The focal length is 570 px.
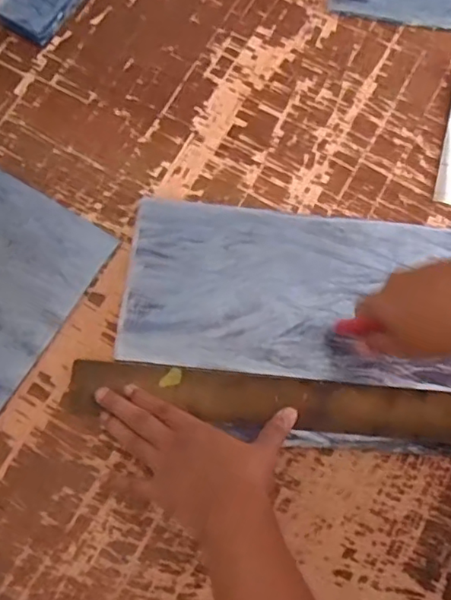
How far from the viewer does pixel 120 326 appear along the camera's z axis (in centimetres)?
57.4

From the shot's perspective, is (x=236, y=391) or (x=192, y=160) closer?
(x=236, y=391)

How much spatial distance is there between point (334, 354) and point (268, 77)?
1.061 feet

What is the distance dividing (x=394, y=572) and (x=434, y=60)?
1.812 ft

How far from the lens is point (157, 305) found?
577 mm

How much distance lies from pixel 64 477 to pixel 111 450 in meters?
0.05

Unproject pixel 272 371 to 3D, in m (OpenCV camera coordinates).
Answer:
(0.046, 0.070, 0.564)

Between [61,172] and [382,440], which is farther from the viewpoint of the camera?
[61,172]

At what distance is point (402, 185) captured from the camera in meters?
0.62

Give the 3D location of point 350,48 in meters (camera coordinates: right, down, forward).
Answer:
(0.146, -0.293, 0.655)

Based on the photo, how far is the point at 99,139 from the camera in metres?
0.63

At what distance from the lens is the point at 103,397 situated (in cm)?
55.0

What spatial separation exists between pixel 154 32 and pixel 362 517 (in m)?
0.57

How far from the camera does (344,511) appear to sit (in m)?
0.54

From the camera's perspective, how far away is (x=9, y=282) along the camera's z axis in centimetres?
58.3

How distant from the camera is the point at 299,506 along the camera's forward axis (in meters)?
0.54

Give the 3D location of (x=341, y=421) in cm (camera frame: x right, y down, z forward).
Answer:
(11.2, 11.7, 55.5)

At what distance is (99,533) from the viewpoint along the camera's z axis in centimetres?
53.7

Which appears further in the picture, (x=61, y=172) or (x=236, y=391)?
(x=61, y=172)

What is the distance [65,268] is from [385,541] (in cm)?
40.6

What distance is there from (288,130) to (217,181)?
0.10 m
